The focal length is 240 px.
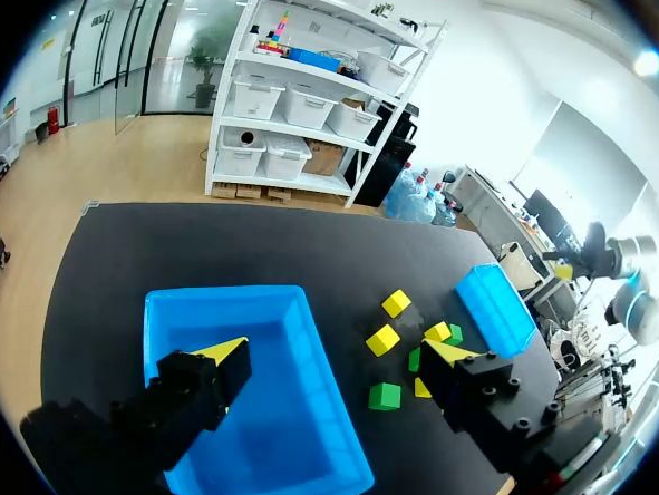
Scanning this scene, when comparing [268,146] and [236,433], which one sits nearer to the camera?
[236,433]

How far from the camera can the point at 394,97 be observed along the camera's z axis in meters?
1.27

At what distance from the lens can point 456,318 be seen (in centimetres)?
42.2

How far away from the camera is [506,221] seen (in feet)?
8.04

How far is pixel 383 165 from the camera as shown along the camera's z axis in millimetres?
1802

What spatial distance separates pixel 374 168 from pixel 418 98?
0.96 m

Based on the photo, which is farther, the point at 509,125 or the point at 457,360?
the point at 509,125

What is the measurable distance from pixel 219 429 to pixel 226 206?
35.1cm

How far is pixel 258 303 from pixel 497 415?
23.8 centimetres

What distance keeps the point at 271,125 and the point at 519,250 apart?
2.06 meters

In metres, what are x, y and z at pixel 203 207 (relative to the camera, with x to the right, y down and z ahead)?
(-0.221, -0.071, 0.368)

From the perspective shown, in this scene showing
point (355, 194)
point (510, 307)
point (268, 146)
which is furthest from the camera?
point (355, 194)

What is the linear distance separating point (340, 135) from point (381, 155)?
431 mm

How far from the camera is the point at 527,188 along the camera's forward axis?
2.33 metres

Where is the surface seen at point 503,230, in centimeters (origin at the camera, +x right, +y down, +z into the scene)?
(232.1, -25.7, 251.2)

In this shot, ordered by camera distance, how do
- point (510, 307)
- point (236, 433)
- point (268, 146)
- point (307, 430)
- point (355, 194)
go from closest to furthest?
point (236, 433) → point (307, 430) → point (510, 307) → point (268, 146) → point (355, 194)

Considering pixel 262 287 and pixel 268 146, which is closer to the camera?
pixel 262 287

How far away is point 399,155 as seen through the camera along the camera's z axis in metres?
1.75

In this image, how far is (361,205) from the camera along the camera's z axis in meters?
2.08

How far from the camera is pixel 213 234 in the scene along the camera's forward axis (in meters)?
0.34

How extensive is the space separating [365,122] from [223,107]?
90.3 centimetres

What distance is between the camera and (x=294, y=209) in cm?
45.9

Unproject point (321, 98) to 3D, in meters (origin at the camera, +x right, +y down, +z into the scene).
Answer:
(-0.050, -0.889, 1.199)
